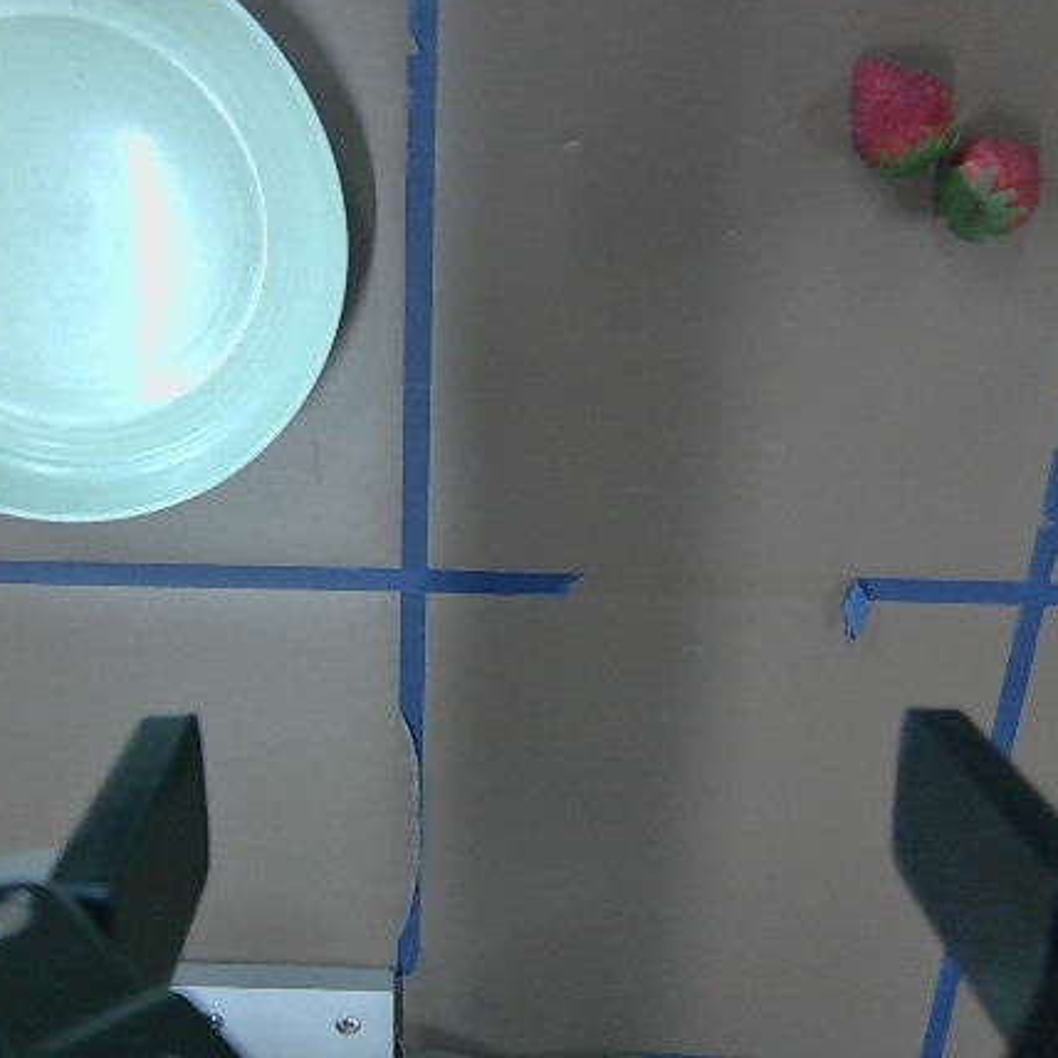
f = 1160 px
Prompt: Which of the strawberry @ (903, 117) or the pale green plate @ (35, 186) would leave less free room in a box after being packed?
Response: The pale green plate.

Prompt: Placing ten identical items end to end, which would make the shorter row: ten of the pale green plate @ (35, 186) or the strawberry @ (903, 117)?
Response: The strawberry.

